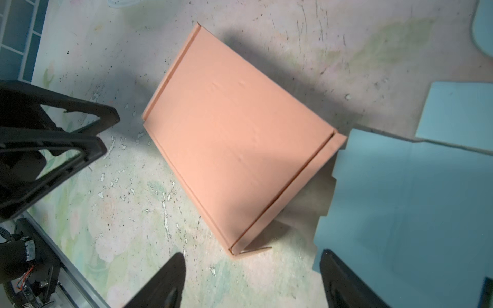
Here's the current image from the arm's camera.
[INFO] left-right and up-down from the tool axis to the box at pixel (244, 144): left 0.1 inches / up 1.7 inches
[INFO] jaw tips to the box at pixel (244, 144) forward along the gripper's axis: 1.9 inches
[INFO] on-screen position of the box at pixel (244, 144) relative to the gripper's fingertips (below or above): above
